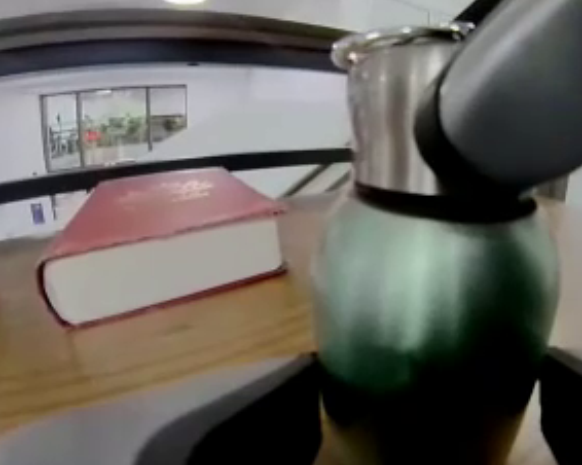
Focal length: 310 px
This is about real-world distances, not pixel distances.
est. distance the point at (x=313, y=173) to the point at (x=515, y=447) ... 206.9 centimeters.
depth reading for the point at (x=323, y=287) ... 8.3 centimeters.
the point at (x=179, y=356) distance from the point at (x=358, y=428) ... 11.7 centimeters.
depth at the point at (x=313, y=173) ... 209.4 centimeters.
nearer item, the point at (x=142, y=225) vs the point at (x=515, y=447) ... The point at (x=515, y=447).
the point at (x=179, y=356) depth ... 17.3 centimeters.
